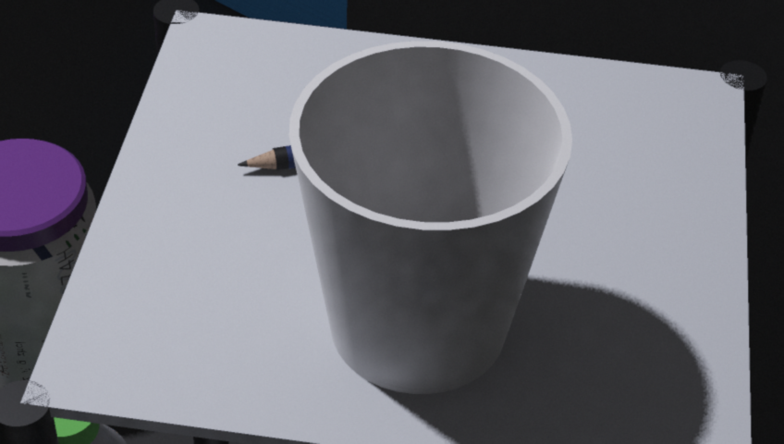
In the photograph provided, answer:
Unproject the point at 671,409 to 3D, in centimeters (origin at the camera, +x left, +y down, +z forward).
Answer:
(-9.2, 6.2, 52.2)

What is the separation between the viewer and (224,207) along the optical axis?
1.910 ft

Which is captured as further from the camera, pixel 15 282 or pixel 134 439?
pixel 134 439

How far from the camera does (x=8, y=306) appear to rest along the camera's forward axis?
0.827 m

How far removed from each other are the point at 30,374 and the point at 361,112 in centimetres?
41.5

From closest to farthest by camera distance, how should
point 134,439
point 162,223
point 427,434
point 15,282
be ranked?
point 427,434 → point 162,223 → point 15,282 → point 134,439

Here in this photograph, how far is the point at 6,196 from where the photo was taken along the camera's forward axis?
0.812 meters

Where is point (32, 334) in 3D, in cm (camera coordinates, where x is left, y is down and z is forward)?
(19.1, 6.0, 84.4)

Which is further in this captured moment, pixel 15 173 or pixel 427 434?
pixel 15 173

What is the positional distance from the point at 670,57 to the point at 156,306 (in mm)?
511

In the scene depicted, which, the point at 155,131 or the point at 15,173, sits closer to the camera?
the point at 155,131

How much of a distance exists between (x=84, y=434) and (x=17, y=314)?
13.1 cm

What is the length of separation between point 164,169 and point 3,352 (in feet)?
0.993

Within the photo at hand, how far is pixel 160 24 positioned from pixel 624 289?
0.231 metres

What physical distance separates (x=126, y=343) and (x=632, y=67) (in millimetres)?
242

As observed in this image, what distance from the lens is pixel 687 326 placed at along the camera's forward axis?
0.548 metres

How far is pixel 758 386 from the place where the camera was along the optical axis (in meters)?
1.091

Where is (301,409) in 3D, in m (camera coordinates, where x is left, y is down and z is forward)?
(0.029, 0.061, 0.517)

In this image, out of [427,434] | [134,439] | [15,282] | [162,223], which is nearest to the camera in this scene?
[427,434]

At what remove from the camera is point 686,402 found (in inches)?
20.63

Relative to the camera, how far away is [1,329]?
2.763 ft

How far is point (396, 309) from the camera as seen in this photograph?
19.09 inches

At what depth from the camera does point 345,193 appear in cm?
52.8
